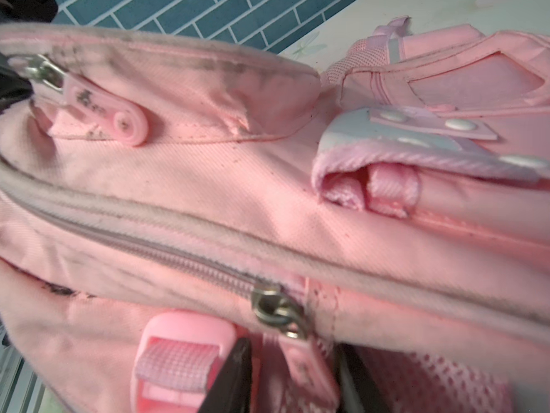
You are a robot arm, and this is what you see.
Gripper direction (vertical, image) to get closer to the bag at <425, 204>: up.
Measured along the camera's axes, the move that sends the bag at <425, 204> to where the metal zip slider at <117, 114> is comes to 9.5 cm to the left, 2.7 cm up and 1.1 cm forward.
